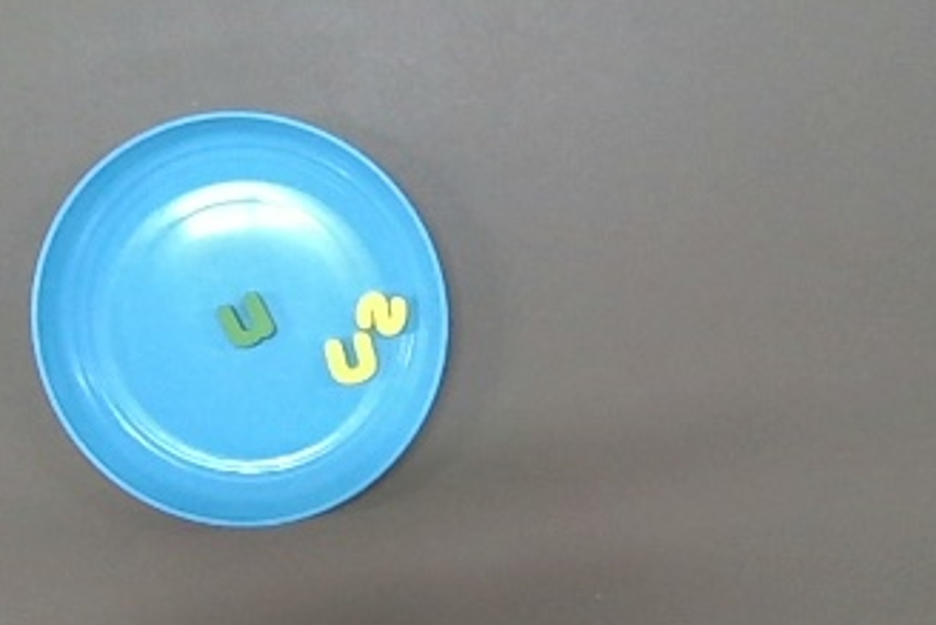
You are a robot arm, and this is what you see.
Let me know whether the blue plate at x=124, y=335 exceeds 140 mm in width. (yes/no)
yes
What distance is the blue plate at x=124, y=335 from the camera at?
approx. 54.3 cm
